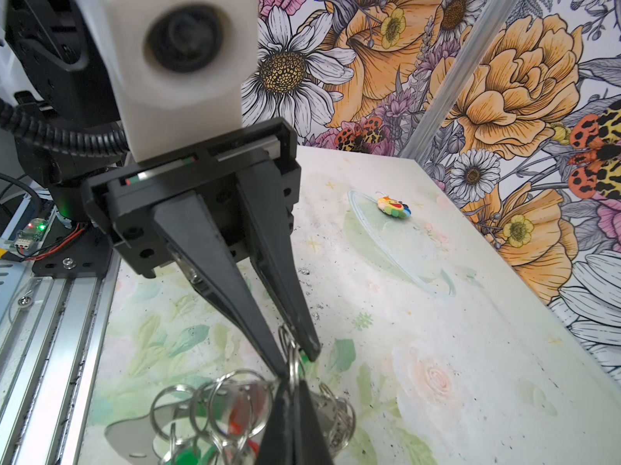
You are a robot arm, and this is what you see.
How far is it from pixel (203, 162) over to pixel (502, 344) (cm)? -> 49.7 cm
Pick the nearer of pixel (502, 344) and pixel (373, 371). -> Pixel (373, 371)
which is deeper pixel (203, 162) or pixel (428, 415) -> Pixel (428, 415)
